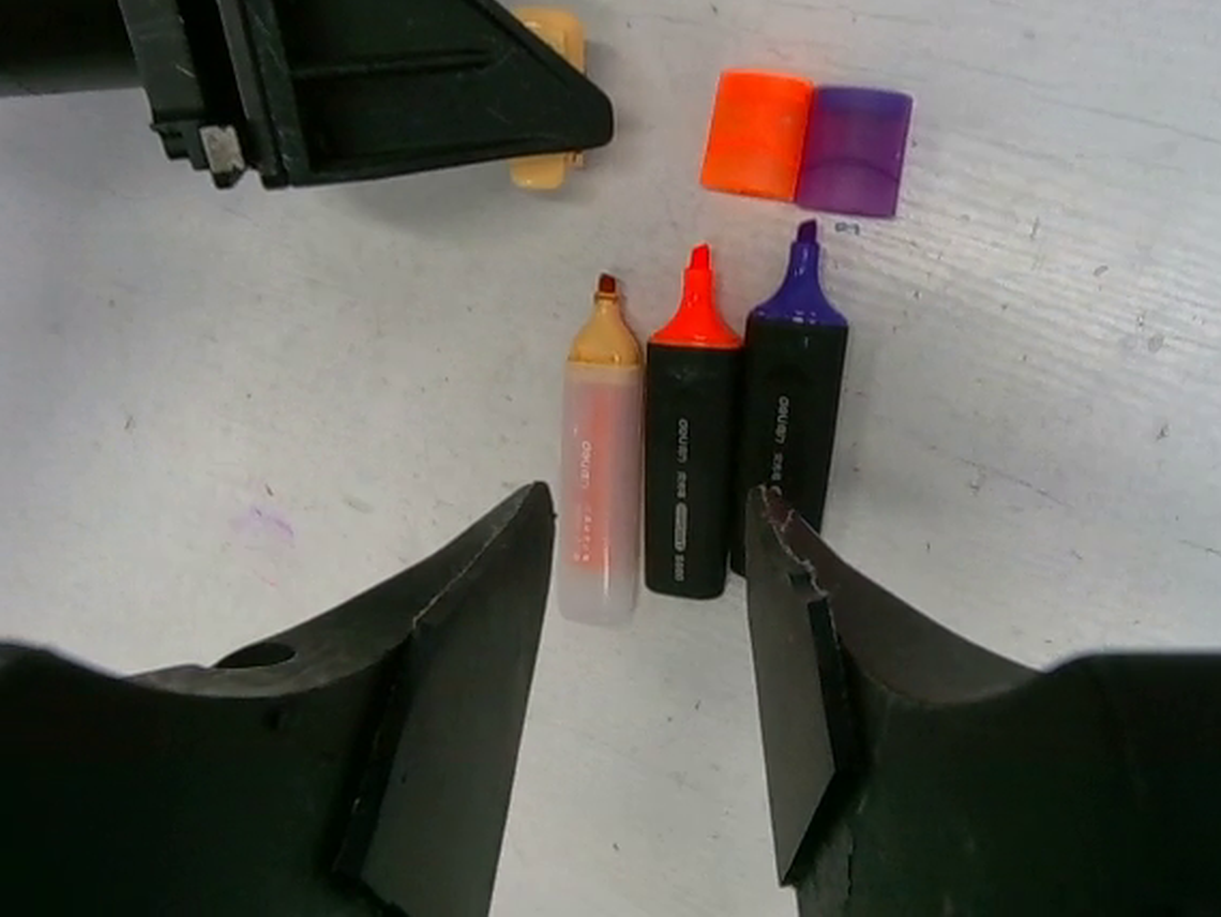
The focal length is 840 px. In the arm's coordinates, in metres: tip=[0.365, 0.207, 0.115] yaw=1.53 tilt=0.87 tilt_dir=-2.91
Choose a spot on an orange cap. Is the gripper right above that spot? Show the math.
Orange cap: pixel (755, 146)
Where the gripper would land: (751, 458)
Error right in the picture ≈ 0.001 m
Error up in the picture ≈ 0.083 m
Picture right, in the arm's axes = (cos(yaw), sin(yaw)) = (cos(1.53), sin(1.53)) = (0.041, 0.999)
Picture up, in the arm's axes = (-sin(yaw), cos(yaw)) = (-0.999, 0.041)
Move = error right · picture right + error up · picture up = 0.001 · (0.041, 0.999) + 0.083 · (-0.999, 0.041) = (-0.083, 0.004) m
Target = tip + move = (0.365, 0.207) + (-0.083, 0.004) = (0.282, 0.211) m
Distance to move = √((-0.083)² + 0.004²) = 0.083 m
Lined up (within 0.02 m)? 0.083 ≥ 0.02, so no
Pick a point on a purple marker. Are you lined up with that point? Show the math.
Purple marker: pixel (797, 333)
Where the gripper would land: (751, 458)
Error right in the picture ≈ 0.013 m
Error up in the picture ≈ 0.034 m
Picture right, in the arm's axes = (cos(yaw), sin(yaw)) = (cos(1.53), sin(1.53)) = (0.041, 0.999)
Picture up, in the arm's axes = (-sin(yaw), cos(yaw)) = (-0.999, 0.041)
Move = error right · picture right + error up · picture up = 0.013 · (0.041, 0.999) + 0.034 · (-0.999, 0.041) = (-0.033, 0.014) m
Target = tip + move = (0.365, 0.207) + (-0.033, 0.014) = (0.332, 0.221) m
Distance to move = √((-0.033)² + 0.014²) = 0.036 m
Lined up (within 0.02 m)? 0.036 ≥ 0.02, so no
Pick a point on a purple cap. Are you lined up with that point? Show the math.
Purple cap: pixel (860, 125)
Where the gripper would land: (751, 458)
Error right in the picture ≈ 0.028 m
Error up in the picture ≈ 0.086 m
Picture right, in the arm's axes = (cos(yaw), sin(yaw)) = (cos(1.53), sin(1.53)) = (0.041, 0.999)
Picture up, in the arm's axes = (-sin(yaw), cos(yaw)) = (-0.999, 0.041)
Move = error right · picture right + error up · picture up = 0.028 · (0.041, 0.999) + 0.086 · (-0.999, 0.041) = (-0.085, 0.031) m
Target = tip + move = (0.365, 0.207) + (-0.085, 0.031) = (0.280, 0.238) m
Distance to move = √((-0.085)² + 0.031²) = 0.090 m
Lined up (within 0.02 m)? 0.090 ≥ 0.02, so no
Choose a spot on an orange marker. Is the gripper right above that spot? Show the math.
Orange marker: pixel (603, 408)
Where the gripper would land: (751, 458)
Error right in the picture ≈ -0.044 m
Error up in the picture ≈ 0.012 m
Picture right, in the arm's axes = (cos(yaw), sin(yaw)) = (cos(1.53), sin(1.53)) = (0.041, 0.999)
Picture up, in the arm's axes = (-sin(yaw), cos(yaw)) = (-0.999, 0.041)
Move = error right · picture right + error up · picture up = -0.044 · (0.041, 0.999) + 0.012 · (-0.999, 0.041) = (-0.014, -0.043) m
Target = tip + move = (0.365, 0.207) + (-0.014, -0.043) = (0.351, 0.164) m
Distance to move = √((-0.014)² + (-0.043)²) = 0.045 m
Lined up (within 0.02 m)? 0.045 ≥ 0.02, so no
